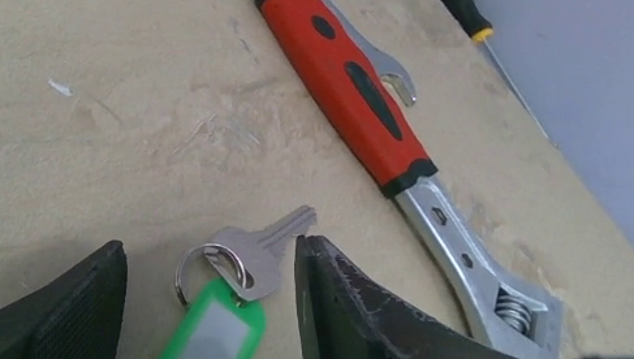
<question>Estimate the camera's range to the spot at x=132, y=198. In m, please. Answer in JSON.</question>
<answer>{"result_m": 0.164}</answer>
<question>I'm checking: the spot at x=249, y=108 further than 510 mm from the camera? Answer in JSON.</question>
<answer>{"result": false}</answer>
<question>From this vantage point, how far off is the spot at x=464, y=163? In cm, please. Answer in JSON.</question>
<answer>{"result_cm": 29.2}</answer>
